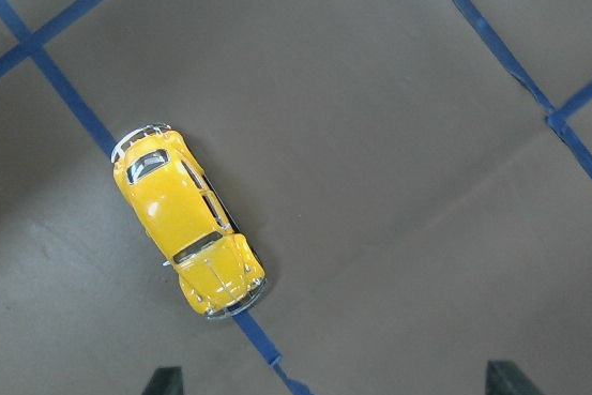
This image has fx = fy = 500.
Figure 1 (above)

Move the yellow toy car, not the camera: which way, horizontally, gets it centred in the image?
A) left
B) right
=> B)
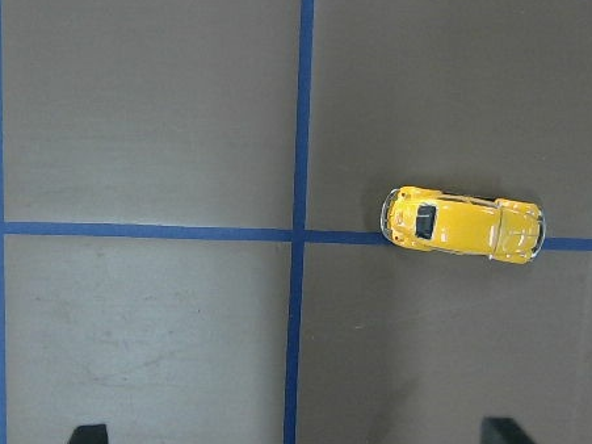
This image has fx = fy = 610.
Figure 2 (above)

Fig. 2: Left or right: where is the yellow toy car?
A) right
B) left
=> A)
